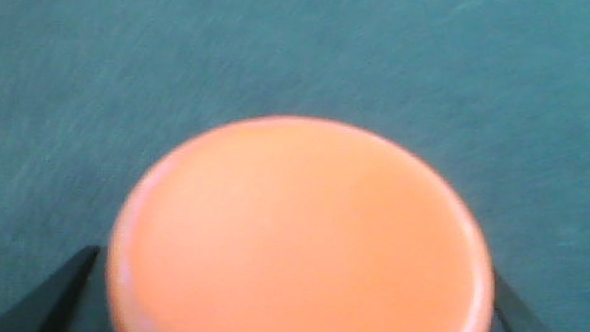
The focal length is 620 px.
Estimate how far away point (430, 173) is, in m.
0.086
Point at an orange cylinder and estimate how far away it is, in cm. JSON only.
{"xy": [300, 278], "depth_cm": 7.2}
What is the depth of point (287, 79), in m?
0.237
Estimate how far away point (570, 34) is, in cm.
28.8
